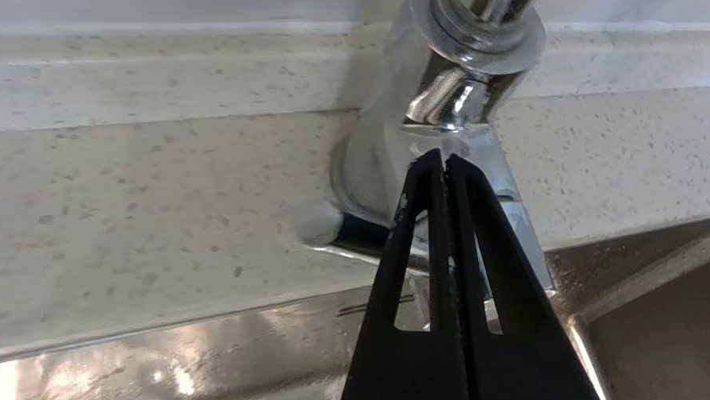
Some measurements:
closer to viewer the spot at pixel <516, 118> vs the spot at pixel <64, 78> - The spot at pixel <64, 78>
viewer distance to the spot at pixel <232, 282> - 9 in
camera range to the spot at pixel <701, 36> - 13 in
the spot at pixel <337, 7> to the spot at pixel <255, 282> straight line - 5 in
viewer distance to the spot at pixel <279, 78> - 10 in
